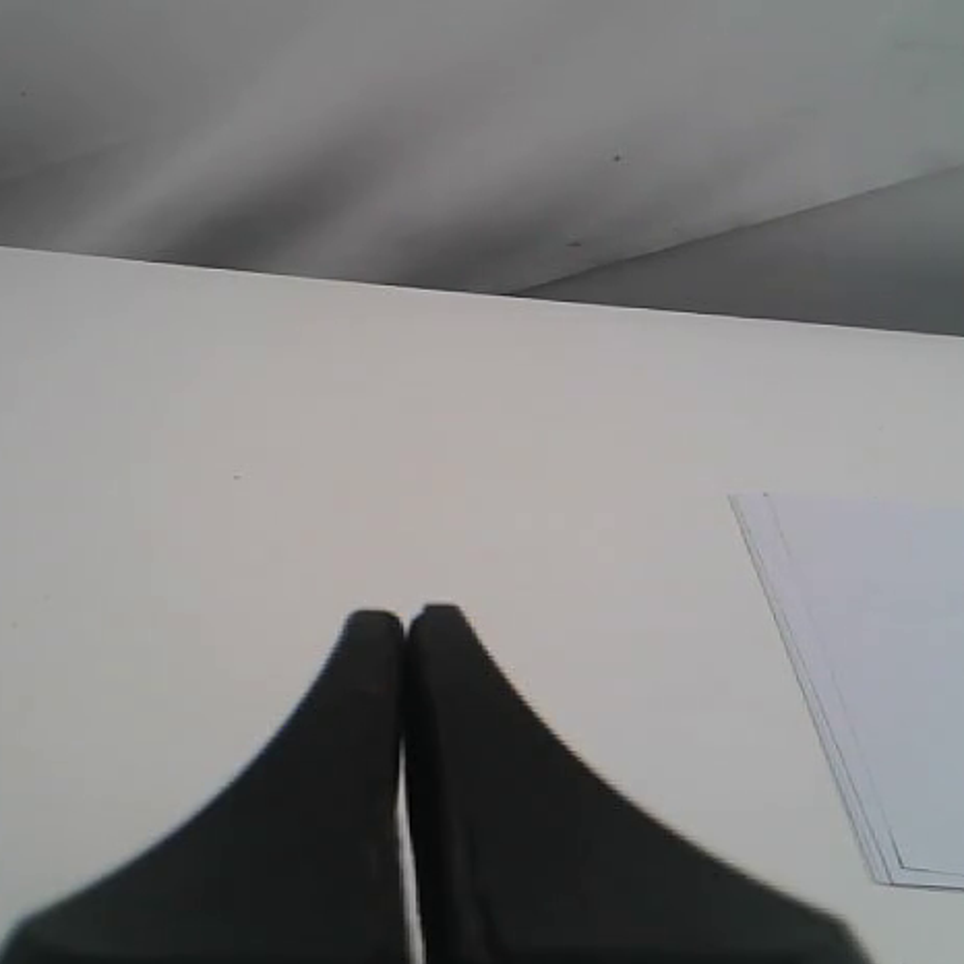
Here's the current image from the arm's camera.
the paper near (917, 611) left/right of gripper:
right
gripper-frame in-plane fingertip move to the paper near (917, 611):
214 mm to the right and 139 mm down
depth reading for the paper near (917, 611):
424 mm
